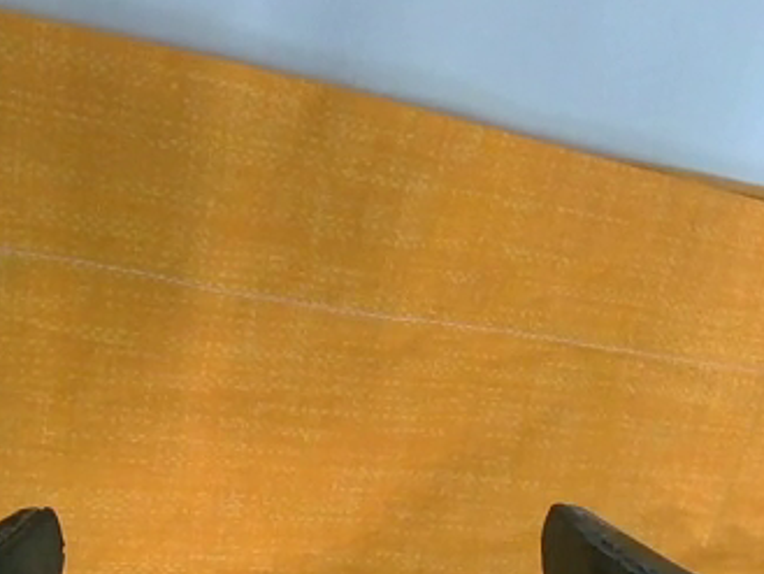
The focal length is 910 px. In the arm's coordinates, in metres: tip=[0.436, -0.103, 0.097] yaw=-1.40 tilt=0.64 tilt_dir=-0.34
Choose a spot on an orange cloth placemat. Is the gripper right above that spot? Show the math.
Orange cloth placemat: pixel (298, 338)
Going straight down, the gripper lands at: (194, 402)
Gap right in the image ≈ 0.026 m
Gap up in the image ≈ 0.013 m
Image right, in the arm's axes = (cos(yaw), sin(yaw)) = (cos(-1.40), sin(-1.40)) = (0.170, -0.985)
Image up, in the arm's axes = (-sin(yaw), cos(yaw)) = (0.985, 0.170)
Move = gap right · image right + gap up · image up = 0.026 · (0.170, -0.985) + 0.013 · (0.985, 0.170) = (0.017, -0.023) m
New position = tip + move = (0.436, -0.103) + (0.017, -0.023) = (0.453, -0.126) m
Length of the move = √(0.017² + (-0.023)²) = 0.029 m
Lined up (within 0.02 m)? 0.029 ≥ 0.02, so no
